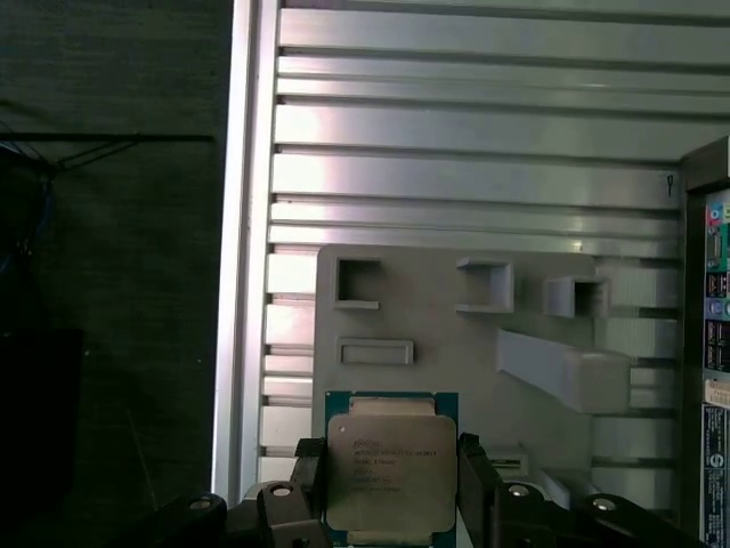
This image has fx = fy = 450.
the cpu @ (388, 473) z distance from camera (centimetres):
14.8
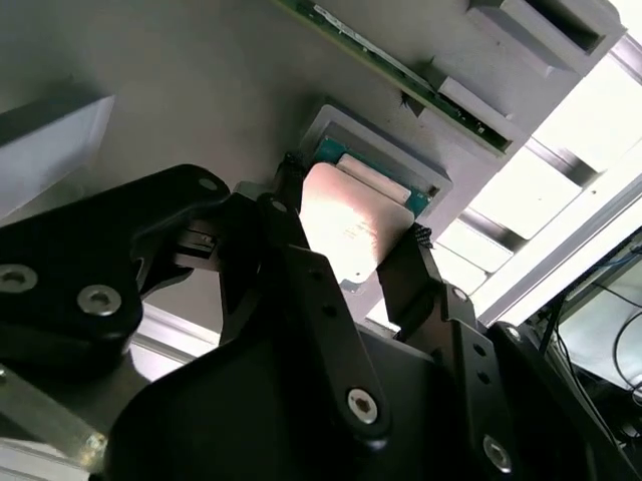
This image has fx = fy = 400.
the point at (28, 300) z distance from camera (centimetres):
5.8
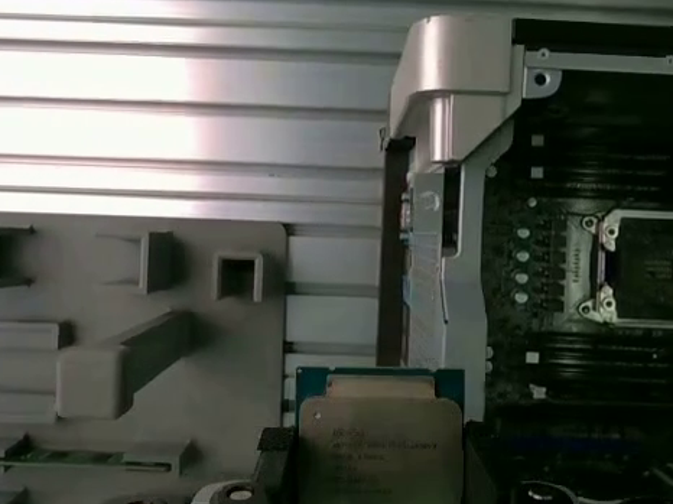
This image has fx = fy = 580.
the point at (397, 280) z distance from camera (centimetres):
37.3
